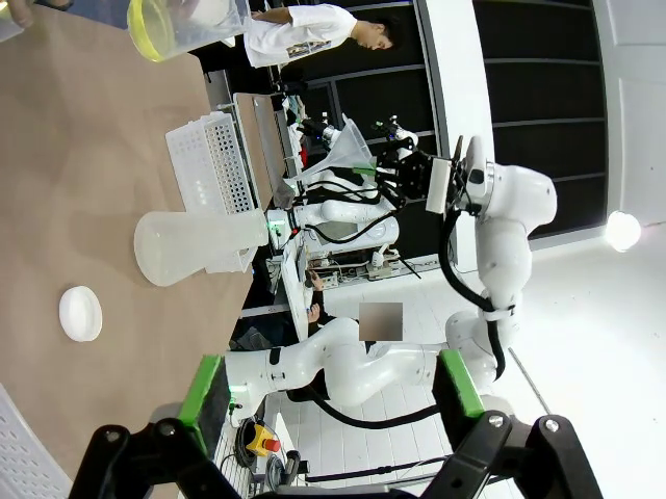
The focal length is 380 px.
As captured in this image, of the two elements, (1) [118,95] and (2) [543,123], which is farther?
(2) [543,123]

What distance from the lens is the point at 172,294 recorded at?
52.0 cm

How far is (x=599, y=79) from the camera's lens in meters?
3.965

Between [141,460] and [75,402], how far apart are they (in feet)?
0.874

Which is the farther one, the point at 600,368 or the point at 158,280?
the point at 600,368

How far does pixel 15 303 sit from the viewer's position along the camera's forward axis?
0.732ft

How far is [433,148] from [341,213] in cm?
302.5

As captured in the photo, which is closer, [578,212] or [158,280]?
[158,280]

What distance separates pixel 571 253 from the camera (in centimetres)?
455.4

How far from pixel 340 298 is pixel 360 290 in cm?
30.0

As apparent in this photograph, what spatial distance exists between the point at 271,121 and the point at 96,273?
7.721ft

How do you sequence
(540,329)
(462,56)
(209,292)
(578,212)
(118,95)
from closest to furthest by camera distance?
(118,95) < (209,292) < (540,329) < (462,56) < (578,212)

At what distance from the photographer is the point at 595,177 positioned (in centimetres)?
458.4

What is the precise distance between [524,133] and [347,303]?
3233 mm

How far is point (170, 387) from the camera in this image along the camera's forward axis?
454mm

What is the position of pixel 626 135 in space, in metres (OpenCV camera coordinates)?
(4.173, -1.699, 3.950)

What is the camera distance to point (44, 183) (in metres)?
0.275

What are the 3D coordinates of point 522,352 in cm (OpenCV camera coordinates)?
(186.0, 94.6, 325.9)

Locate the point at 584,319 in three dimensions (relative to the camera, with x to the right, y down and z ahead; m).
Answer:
(2.739, 0.693, 3.404)

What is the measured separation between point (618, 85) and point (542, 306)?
337.1 cm

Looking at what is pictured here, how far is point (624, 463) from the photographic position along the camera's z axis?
6.189ft

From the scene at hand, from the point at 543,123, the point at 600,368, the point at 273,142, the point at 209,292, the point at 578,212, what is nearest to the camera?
the point at 209,292

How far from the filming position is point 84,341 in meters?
0.307
